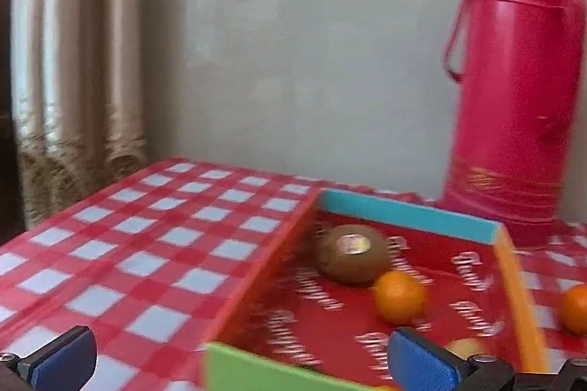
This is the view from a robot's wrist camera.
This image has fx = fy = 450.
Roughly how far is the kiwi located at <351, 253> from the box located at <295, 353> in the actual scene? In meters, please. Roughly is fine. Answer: The kiwi located at <351, 253> and the box located at <295, 353> are 0.10m apart.
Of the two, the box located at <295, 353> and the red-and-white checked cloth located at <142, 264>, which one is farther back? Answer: When the box located at <295, 353> and the red-and-white checked cloth located at <142, 264> are compared by camera distance, the farther is the red-and-white checked cloth.
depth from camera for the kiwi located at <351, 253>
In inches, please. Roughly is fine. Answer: The distance from the camera to the kiwi located at <351, 253> is 13in.
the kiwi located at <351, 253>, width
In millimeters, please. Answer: The real width of the kiwi located at <351, 253> is roughly 58mm.
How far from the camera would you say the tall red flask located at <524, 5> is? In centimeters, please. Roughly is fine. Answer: In this image, the depth of the tall red flask located at <524, 5> is roughly 35cm.
